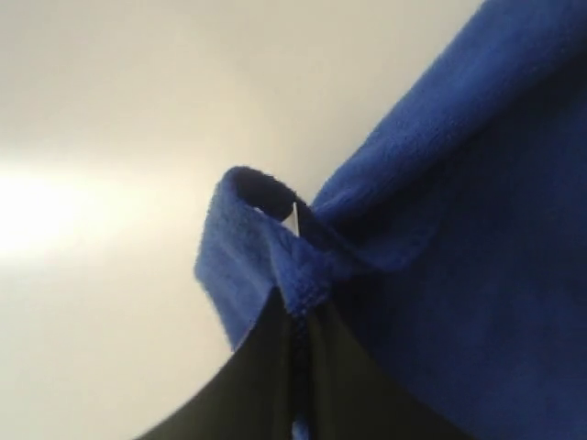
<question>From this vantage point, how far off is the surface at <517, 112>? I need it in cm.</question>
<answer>In this image, the depth of the surface at <517, 112> is roughly 15cm.</answer>
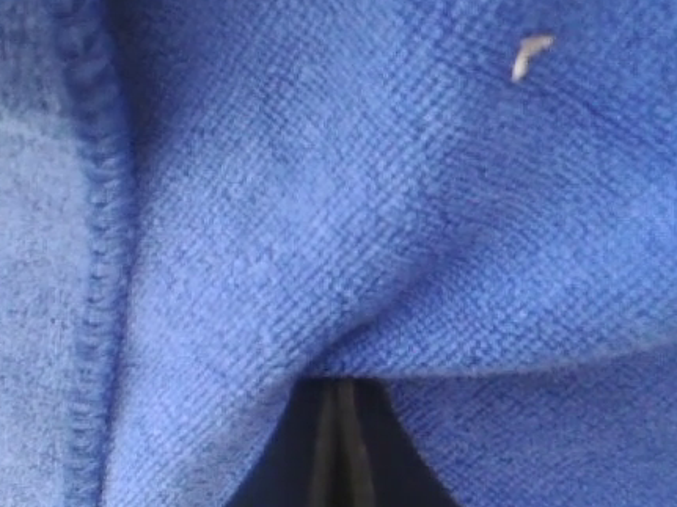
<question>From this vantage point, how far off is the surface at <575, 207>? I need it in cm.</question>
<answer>In this image, the depth of the surface at <575, 207> is roughly 10cm.</answer>
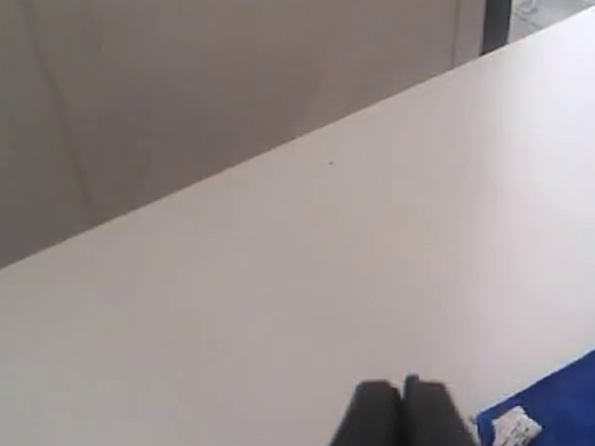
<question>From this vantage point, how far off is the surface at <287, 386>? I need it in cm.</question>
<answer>In this image, the depth of the surface at <287, 386> is roughly 43cm.</answer>
